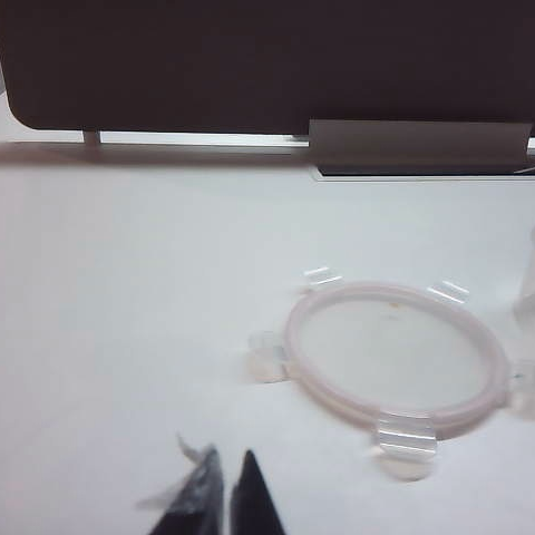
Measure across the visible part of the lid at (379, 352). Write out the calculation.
Physical size ≈ 15.9 cm
Edge pixels: (285, 340), (508, 370)
Apparent size = √((508 - 285)² + (370 - 340)²) = 225 px
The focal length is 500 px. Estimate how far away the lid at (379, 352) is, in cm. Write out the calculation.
Depth = focal length × physical size / apparent size = 500 × 15.9 / 225 = 35.3 cm
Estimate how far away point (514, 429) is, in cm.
31.5
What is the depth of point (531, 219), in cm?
61.8
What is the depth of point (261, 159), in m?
0.746
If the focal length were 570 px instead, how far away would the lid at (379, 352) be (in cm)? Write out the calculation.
Depth = focal length × physical size / apparent size = 570 × 15.9 / 225 = 40.3 cm
